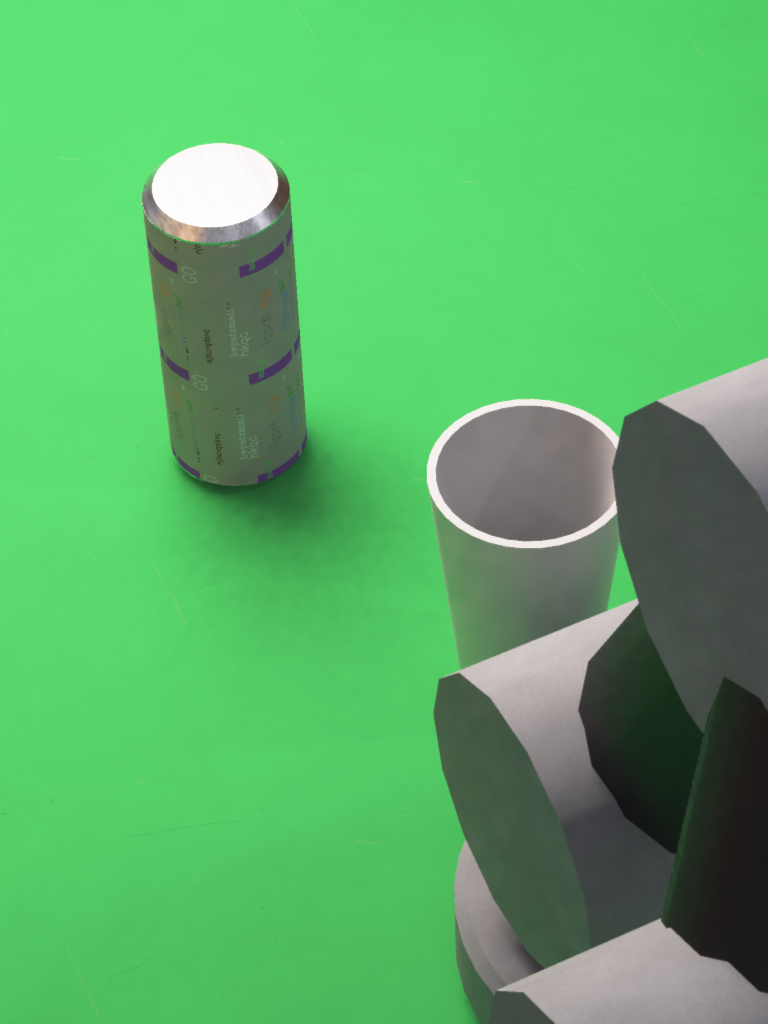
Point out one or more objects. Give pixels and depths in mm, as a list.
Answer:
- can (226, 313): 1104 mm

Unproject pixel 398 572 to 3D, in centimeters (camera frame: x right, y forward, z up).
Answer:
(0.5, 114.5, -2.3)

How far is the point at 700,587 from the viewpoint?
0.725 metres

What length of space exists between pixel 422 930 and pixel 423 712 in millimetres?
94

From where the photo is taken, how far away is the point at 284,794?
1.077m

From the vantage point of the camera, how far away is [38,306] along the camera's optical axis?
1249 mm

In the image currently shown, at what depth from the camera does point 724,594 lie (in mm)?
713

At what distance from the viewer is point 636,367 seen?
121.5 centimetres

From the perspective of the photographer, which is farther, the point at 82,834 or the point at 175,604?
the point at 175,604

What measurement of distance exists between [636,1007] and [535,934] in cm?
24.5

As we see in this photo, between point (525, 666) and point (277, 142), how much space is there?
1.475ft

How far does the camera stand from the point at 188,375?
3.717ft

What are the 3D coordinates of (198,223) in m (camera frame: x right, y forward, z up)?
(-0.065, 1.080, 0.102)

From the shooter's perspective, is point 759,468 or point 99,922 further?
point 99,922

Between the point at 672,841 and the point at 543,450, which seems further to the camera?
the point at 543,450

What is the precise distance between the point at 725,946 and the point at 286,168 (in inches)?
25.43

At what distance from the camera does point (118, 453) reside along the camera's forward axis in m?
1.192

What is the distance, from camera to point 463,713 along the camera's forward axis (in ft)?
3.087
